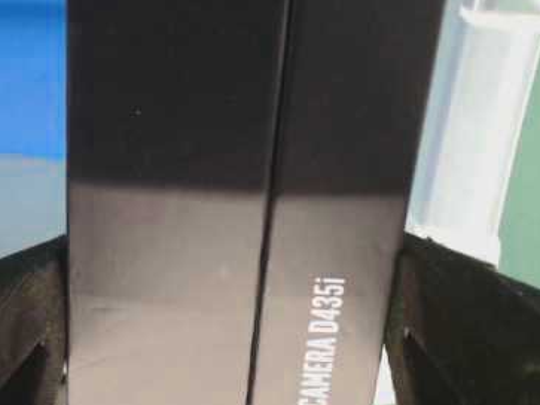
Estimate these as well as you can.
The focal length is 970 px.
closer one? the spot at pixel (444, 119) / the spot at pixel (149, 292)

the spot at pixel (149, 292)

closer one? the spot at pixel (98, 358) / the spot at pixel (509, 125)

the spot at pixel (98, 358)

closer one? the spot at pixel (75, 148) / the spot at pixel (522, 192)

the spot at pixel (75, 148)

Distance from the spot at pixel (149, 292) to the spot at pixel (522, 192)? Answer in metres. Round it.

roughly 0.35 metres

